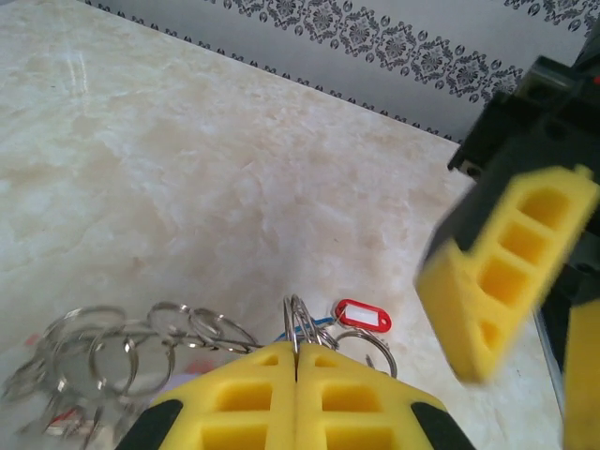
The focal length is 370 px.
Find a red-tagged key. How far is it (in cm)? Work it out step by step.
Pixel: (352, 313)
Edges: (335, 308), (391, 322)
Span in pixels = √((391 - 335)² + (322 - 308)²) = 58 px
True span ≈ 4.9 cm
Depth = focal length × true span / span in pixels = 370 × 4.9 / 58 = 31.3 cm
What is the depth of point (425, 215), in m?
0.420
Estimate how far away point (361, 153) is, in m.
0.470
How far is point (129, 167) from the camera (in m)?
0.348
